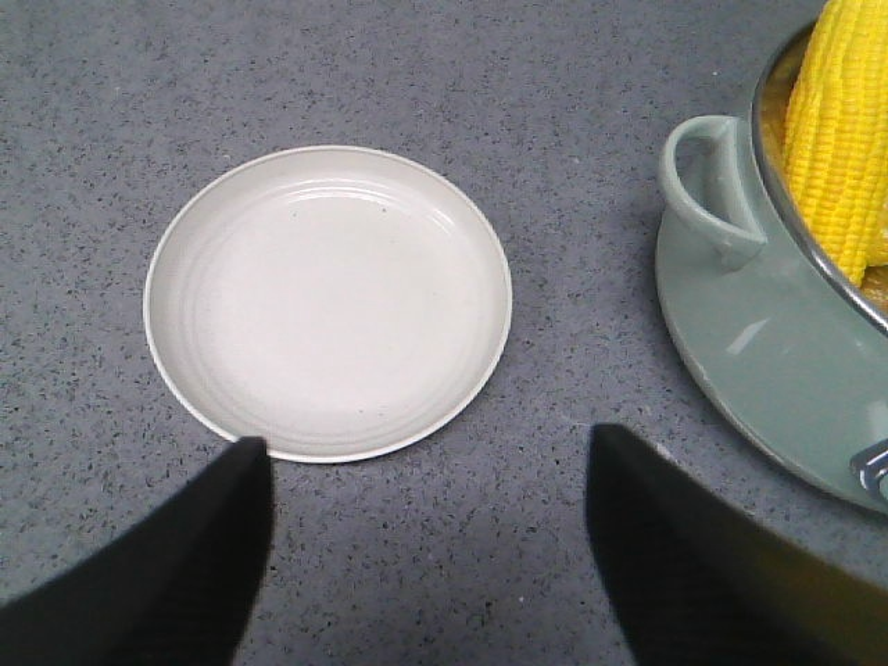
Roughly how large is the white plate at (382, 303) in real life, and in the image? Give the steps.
Actual span ≈ 19.3 cm
Edge pixels: (144, 303), (511, 303)
Span in pixels = 511 - 144 = 367 px
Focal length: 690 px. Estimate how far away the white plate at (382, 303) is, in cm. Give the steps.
Distance = focal length * actual span / span in pixels = 690 * 19.3 / 367 = 36.3 cm
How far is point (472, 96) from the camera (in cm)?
49.3
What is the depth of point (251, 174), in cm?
41.2
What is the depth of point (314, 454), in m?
0.34
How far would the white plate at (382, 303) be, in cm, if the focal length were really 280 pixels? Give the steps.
Distance = focal length * actual span / span in pixels = 280 * 19.3 / 367 = 14.7 cm
